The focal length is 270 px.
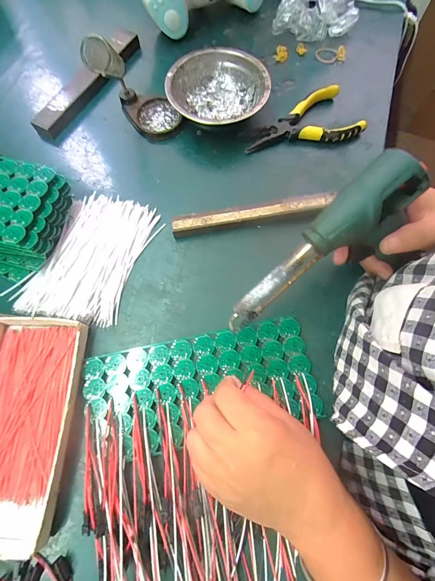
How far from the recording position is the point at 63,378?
0.258 m

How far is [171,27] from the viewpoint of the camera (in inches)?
15.08

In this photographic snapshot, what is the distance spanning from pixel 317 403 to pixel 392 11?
527mm

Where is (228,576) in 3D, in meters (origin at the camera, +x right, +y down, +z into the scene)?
(0.009, 0.225, 0.214)

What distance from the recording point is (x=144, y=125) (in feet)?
1.193

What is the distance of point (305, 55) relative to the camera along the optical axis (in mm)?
385

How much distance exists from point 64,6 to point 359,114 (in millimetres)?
700

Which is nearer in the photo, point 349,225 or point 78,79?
point 349,225

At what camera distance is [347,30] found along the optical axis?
37.1 centimetres

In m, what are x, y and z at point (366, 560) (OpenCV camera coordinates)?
(0.095, 0.172, 0.174)

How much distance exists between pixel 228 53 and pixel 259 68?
4.7 centimetres

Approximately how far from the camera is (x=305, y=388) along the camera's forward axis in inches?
10.06

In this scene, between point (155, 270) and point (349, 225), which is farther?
point (155, 270)

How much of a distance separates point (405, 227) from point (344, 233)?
6.4cm

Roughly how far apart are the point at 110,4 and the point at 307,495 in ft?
2.956

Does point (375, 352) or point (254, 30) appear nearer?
point (375, 352)

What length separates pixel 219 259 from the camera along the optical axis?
1.027 ft

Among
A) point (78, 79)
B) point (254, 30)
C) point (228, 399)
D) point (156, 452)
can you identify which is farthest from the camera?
point (254, 30)

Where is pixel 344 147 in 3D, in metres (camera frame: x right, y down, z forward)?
(0.162, -0.183, 0.348)

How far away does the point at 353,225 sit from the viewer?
7.95 inches

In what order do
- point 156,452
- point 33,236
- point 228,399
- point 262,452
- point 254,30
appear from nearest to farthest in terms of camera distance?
point 262,452 → point 228,399 → point 156,452 → point 33,236 → point 254,30

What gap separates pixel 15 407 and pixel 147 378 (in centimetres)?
12.2

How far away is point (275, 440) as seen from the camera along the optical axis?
0.615 ft
